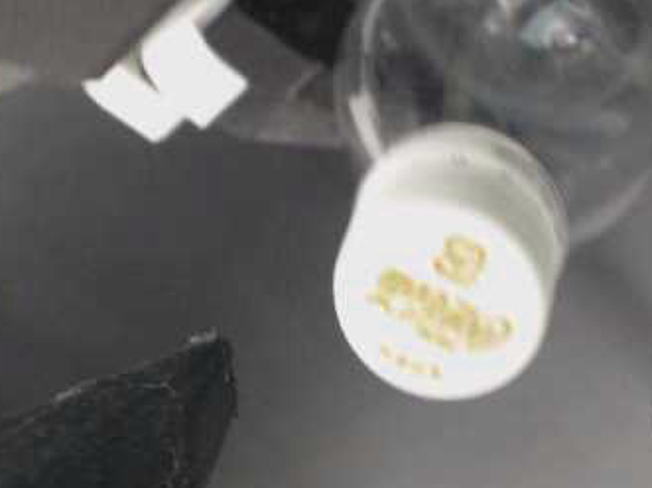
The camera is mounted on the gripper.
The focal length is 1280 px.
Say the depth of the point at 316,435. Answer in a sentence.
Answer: The point at 316,435 lies at roughly 438 mm from the camera.
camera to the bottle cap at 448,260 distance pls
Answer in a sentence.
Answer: The picture puts the bottle cap at 448,260 at a depth of 171 mm.
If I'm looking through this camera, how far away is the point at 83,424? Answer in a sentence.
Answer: The picture puts the point at 83,424 at a depth of 119 mm.
